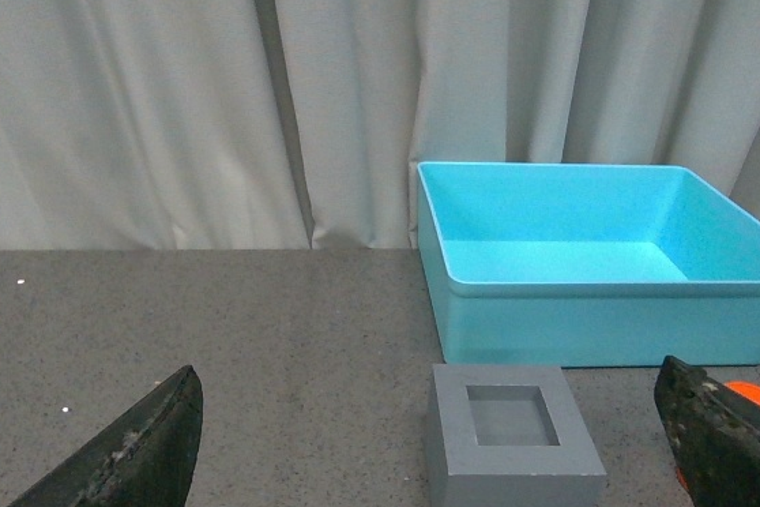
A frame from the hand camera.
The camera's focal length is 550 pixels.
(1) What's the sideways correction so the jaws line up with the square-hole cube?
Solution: The left/right displacement of the square-hole cube relative to the tool tip is 7.1 cm to the right.
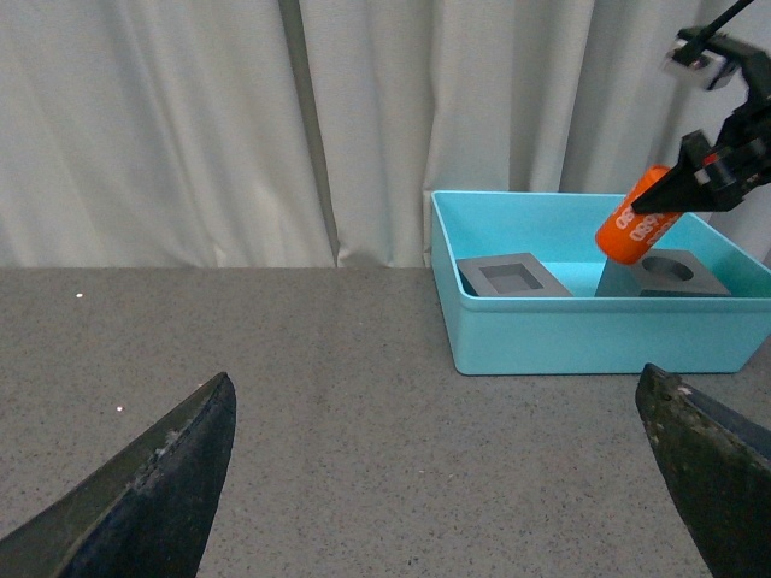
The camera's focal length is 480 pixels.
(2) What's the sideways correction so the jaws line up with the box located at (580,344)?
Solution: The left/right displacement of the box located at (580,344) relative to the tool tip is 17.7 cm to the right.
